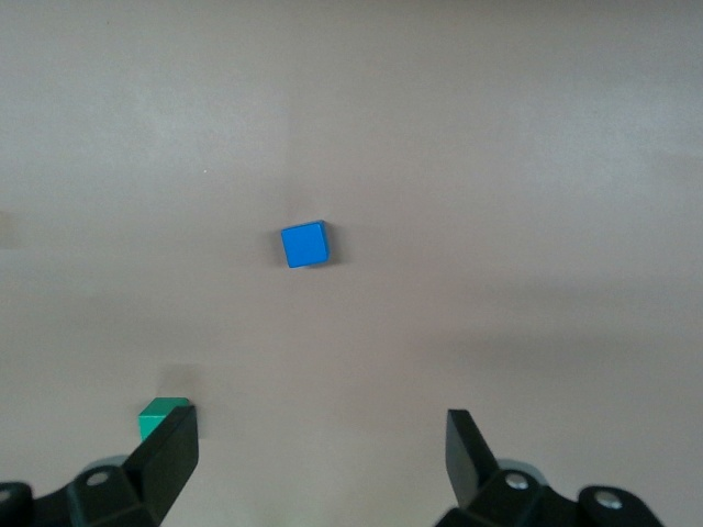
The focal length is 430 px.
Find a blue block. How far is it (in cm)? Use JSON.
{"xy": [305, 246], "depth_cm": 52.4}
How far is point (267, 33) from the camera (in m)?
0.52
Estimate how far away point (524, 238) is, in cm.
56.1
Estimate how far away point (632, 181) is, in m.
0.54
